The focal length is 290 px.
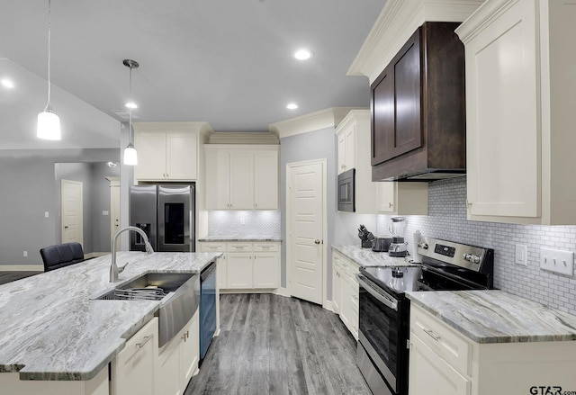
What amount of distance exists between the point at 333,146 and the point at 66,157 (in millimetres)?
5695

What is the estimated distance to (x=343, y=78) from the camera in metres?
2.89

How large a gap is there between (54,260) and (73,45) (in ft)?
6.16

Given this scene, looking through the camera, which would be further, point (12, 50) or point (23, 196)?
point (23, 196)

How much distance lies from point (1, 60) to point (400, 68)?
3886mm

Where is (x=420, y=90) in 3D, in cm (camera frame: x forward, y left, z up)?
(167, -75, 61)

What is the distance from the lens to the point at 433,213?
2512mm

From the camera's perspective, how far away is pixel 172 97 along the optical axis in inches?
132

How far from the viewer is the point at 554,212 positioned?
1.13 m

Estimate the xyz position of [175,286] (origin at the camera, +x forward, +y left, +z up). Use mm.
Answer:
(2424, 932, -735)

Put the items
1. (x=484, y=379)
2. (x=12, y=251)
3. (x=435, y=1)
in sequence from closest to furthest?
(x=484, y=379) < (x=435, y=1) < (x=12, y=251)

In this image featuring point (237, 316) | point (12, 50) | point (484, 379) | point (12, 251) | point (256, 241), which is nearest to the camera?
point (484, 379)

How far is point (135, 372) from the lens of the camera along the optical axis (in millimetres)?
1330

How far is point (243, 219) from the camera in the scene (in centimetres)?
509

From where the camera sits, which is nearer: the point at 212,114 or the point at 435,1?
the point at 435,1

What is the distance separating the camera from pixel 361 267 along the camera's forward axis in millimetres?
2426

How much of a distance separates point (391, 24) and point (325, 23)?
441mm

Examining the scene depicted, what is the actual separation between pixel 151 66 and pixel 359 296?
2711 millimetres

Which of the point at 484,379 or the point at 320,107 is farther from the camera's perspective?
the point at 320,107

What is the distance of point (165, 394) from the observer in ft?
5.71

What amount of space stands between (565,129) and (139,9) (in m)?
2.31

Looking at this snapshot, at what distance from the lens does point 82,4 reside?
1781 mm

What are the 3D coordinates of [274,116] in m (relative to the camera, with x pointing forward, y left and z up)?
(4.14, 0.20, 1.14)
